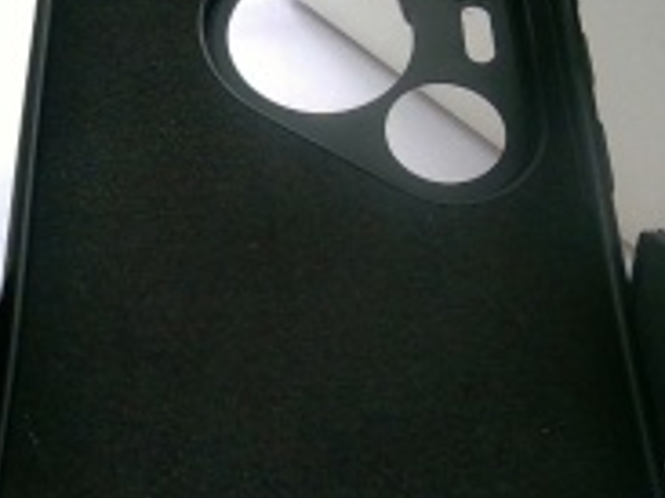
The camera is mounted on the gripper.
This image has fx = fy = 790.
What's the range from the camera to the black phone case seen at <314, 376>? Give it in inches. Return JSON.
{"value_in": 3.5}
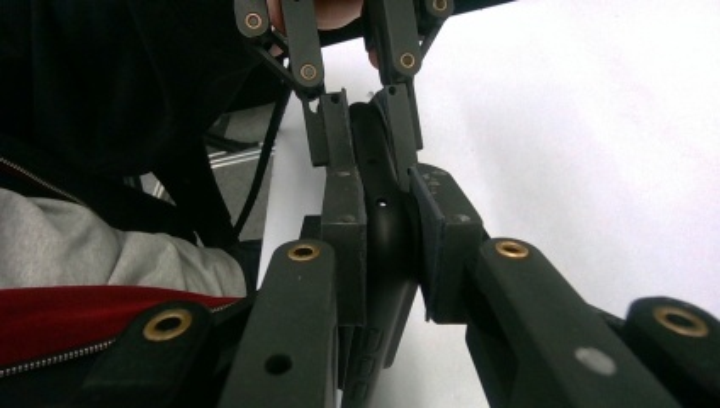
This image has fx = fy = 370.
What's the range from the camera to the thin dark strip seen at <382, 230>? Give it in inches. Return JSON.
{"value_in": 3.6}
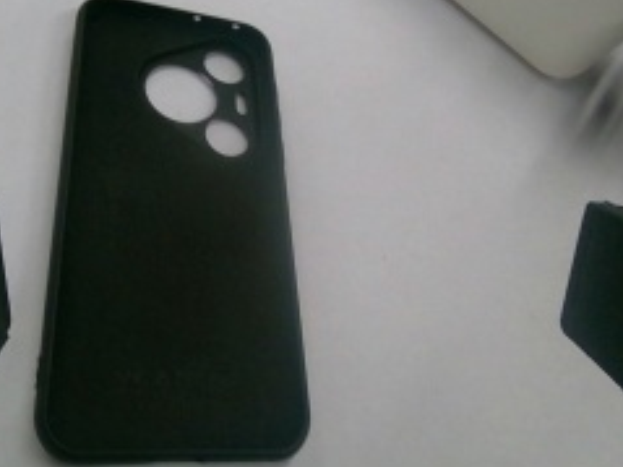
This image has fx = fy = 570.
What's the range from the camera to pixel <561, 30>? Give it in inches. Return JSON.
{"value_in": 12.2}
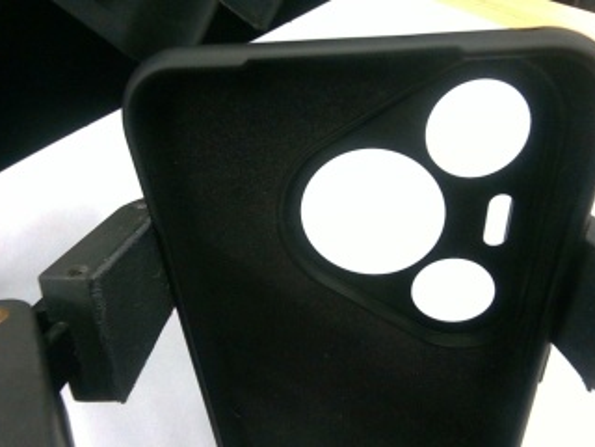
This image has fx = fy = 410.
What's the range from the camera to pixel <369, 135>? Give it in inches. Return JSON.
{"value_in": 2.7}
